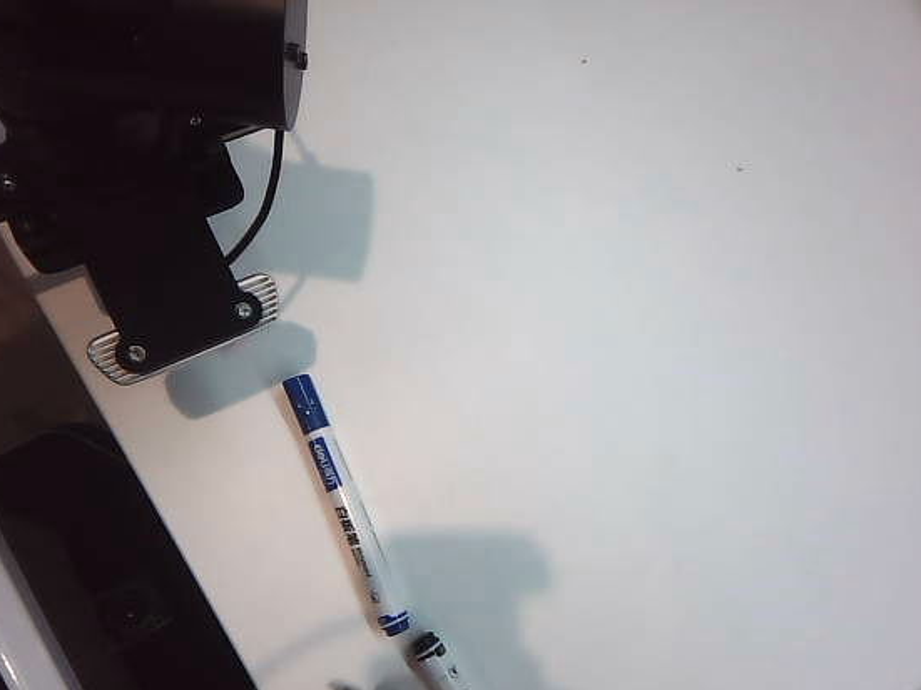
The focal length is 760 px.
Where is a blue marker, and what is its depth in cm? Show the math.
Pixel: (391, 617)
Edges: (294, 378), (399, 633)
Size in the image = sqrt((399 - 294)^2 + (633 - 378)^2) = 276 px
Real size: about 14.3 cm
Depth = focal length * real size / size in the image = 760 * 14.3 / 276 = 39.4 cm
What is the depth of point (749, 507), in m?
0.44
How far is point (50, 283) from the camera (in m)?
0.41
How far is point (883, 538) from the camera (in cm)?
44.4
